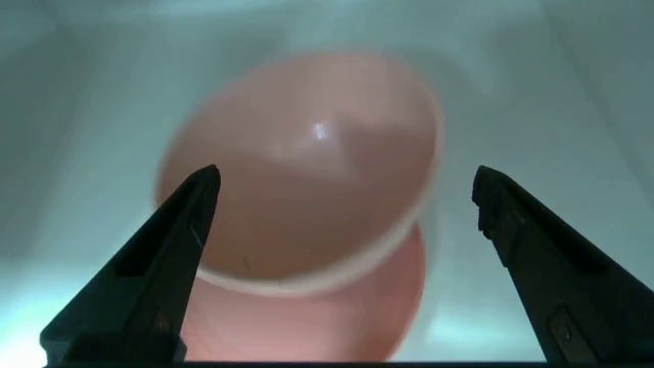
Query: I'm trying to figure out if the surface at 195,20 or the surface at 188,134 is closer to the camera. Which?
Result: Of the surface at 195,20 and the surface at 188,134, the one in front from the camera's view is the surface at 188,134.
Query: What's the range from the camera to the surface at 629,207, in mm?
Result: From the viewpoint of this photo, the surface at 629,207 is 189 mm away.
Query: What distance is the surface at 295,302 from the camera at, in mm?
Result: The image puts the surface at 295,302 at a depth of 183 mm.
